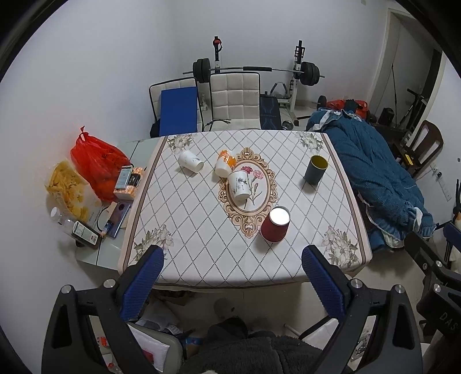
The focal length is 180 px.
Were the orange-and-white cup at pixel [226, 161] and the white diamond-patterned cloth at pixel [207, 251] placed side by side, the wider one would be the white diamond-patterned cloth.
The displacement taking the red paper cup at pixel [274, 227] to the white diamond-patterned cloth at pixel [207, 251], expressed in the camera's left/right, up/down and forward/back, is 19 centimetres left, 8 centimetres down and 6 centimetres forward.
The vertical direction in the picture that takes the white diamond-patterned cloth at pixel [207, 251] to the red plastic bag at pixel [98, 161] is up.
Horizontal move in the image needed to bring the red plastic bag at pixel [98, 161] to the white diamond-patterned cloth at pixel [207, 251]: right.
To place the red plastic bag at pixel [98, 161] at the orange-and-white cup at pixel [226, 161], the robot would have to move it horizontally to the right in the image.
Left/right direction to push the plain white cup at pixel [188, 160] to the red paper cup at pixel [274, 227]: right.
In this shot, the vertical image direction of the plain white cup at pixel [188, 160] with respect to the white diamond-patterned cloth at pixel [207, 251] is up.
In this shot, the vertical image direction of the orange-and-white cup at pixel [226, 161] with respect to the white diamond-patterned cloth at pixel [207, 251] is up.
